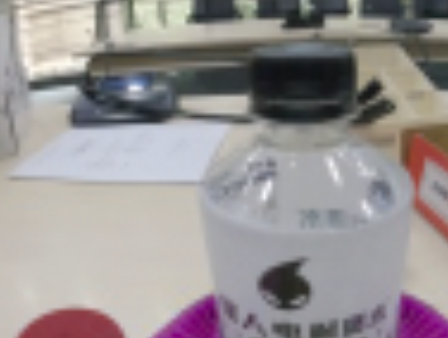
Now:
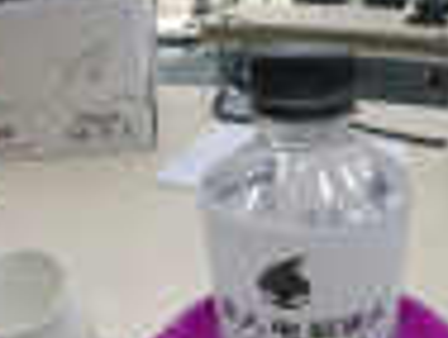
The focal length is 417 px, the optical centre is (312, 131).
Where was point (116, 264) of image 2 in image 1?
out of view
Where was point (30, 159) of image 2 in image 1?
out of view
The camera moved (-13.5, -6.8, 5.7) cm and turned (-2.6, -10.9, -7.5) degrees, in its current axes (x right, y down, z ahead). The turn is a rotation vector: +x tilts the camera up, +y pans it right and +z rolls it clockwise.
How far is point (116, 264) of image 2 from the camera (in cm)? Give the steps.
Same point in image 1: out of view, so can't triangulate
Depth ≈ 32.9 cm
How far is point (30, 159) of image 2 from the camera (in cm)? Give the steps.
Same point in image 1: out of view, so can't triangulate
Depth ≈ 48.3 cm
